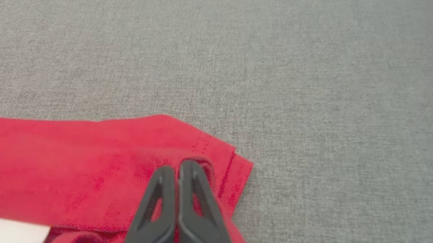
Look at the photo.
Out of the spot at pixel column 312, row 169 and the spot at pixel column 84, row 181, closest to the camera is the spot at pixel column 84, row 181.
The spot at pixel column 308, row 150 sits 6.5 inches from the camera.
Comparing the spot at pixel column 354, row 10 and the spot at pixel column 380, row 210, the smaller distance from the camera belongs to the spot at pixel column 380, row 210.
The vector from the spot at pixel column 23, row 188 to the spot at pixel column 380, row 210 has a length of 5.6 inches.
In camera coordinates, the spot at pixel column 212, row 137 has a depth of 6.3 inches.
